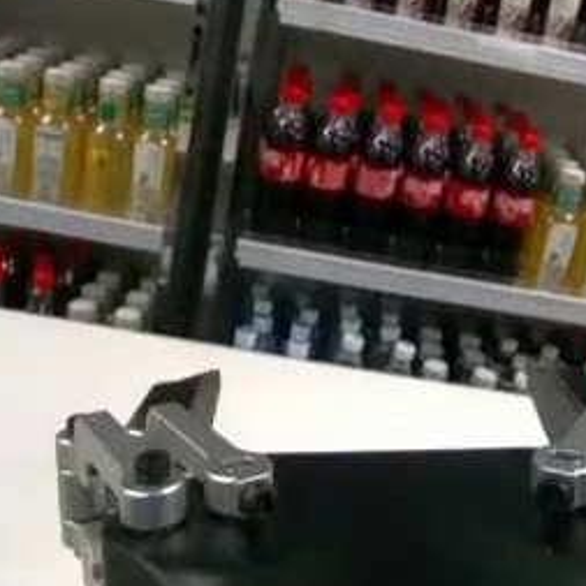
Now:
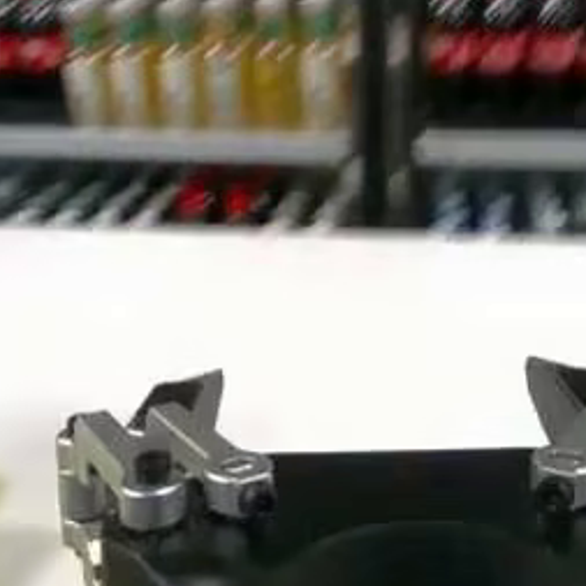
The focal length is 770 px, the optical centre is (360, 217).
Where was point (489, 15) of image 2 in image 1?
[326, 135]
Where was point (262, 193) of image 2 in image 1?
[72, 270]
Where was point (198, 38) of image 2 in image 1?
[33, 103]
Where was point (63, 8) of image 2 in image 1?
out of view
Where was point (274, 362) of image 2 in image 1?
[27, 453]
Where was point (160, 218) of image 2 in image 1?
out of view
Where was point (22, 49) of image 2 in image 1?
out of view
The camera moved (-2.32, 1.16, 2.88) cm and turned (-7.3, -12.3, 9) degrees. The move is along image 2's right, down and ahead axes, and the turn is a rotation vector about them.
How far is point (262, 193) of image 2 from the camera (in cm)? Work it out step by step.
Same point in image 1: (72, 270)
Lens distortion: small
Corrected for the turn = (72, 270) rotated by (7.3, 12.3, -9) degrees = (253, 201)
Shift in x = 253 - 262 = -9 px, too small to triangulate
Depth by eye: about 129.2 cm
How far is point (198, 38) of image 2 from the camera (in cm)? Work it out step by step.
Same point in image 1: (33, 103)
Lens distortion: small
Corrected for the turn = (33, 103) rotated by (7.3, 12.3, -9) degrees = (189, 50)
Shift in y = 50 - 38 = 12 px
Pixels from centre = 50 - 217 = -167 px
Depth = (focal length * move down - pixels from centre * move ahead) / shift = (770 * 1.16 - (-167) * 2.88) / 12 = (893.2 - (-480.96)) / 12 = 1374.16 / 12 = 114.5 cm
